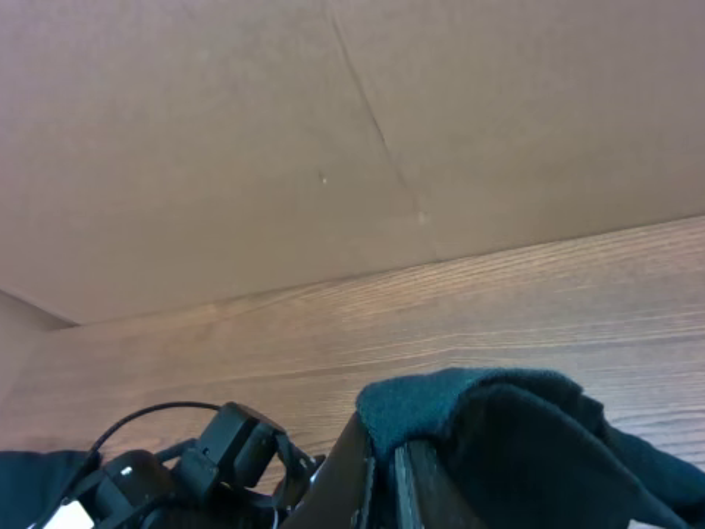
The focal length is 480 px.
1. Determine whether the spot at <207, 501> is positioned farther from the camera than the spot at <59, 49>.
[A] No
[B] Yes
A
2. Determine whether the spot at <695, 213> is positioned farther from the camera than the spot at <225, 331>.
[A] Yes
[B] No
B
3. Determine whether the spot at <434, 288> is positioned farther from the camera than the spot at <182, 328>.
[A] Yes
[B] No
B
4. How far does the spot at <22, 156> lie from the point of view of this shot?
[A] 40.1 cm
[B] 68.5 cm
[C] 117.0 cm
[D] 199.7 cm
B
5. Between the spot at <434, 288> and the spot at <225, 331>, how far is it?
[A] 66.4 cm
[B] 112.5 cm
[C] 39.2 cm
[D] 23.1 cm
C
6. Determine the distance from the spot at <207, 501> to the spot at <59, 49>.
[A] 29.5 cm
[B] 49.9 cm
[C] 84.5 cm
B
